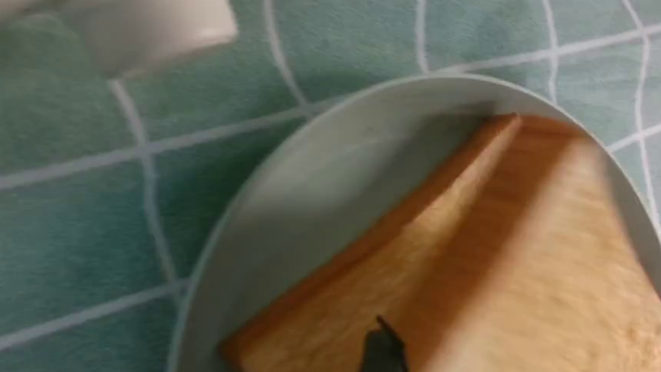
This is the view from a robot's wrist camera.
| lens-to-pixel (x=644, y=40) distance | 11.0 in |
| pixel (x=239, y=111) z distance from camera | 7.5 in |
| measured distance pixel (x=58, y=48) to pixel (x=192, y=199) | 1.9 in |
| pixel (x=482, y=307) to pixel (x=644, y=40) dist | 6.2 in |
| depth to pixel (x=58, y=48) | 6.6 in |
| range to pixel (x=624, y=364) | 8.2 in |
